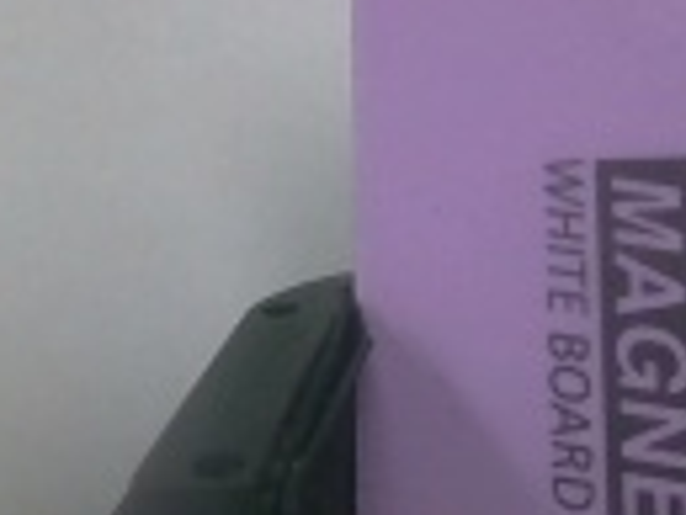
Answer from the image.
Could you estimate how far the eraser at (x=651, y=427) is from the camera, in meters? 0.079 m, roughly.
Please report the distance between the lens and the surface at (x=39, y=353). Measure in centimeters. About 15.8 cm from the camera.
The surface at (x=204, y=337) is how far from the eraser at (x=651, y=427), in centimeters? It comes to 8.7 cm.
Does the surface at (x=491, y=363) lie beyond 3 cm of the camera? Yes.
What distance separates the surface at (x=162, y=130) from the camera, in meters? Somewhere near 0.169 m.
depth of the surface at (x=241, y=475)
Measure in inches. Roughly 2.7 in.
